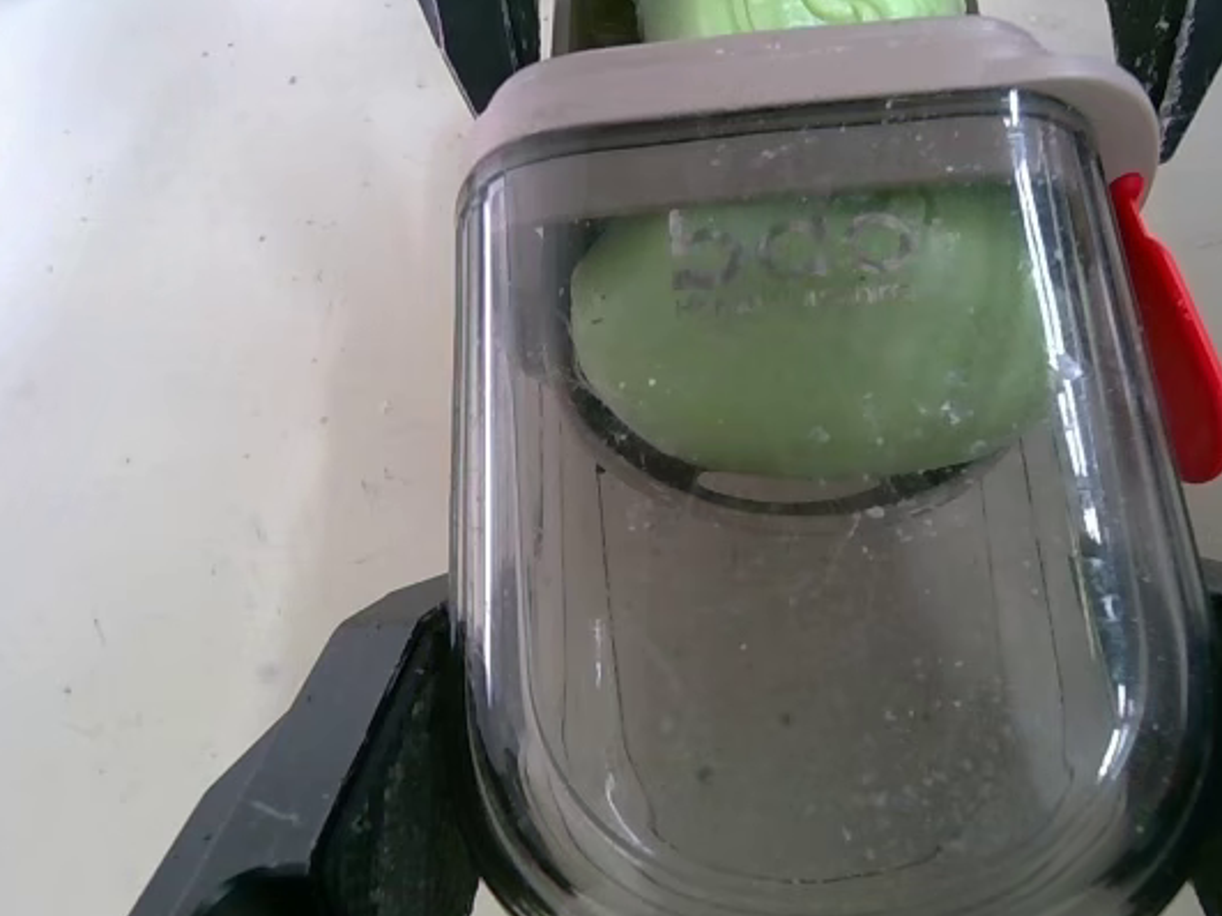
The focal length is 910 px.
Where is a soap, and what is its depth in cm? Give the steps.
Location: (808, 330)
Edges: (576, 365), (1037, 323)
Size in the image = sqrt((1037 - 576)**2 + (365 - 323)**2) = 463 px
True size ~ 3.9 cm
Depth = focal length * true size / size in the image = 910 * 3.9 / 463 = 7.7 cm
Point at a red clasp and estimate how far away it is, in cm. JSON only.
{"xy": [1177, 364], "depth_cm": 9.2}
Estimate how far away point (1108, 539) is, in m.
0.07
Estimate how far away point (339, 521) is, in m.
0.14
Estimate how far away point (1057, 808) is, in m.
0.07
